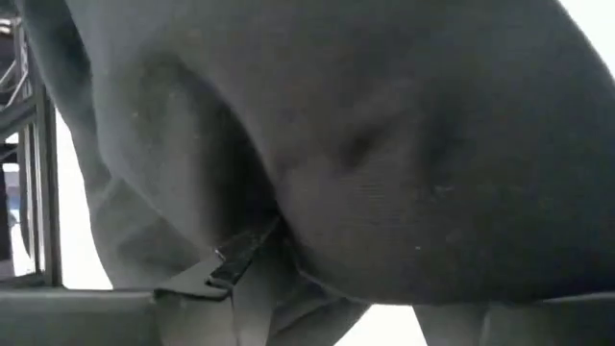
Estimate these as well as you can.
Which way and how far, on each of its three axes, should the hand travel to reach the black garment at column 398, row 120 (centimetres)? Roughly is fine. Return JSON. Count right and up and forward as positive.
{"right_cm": 1, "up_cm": 4, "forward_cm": -2}
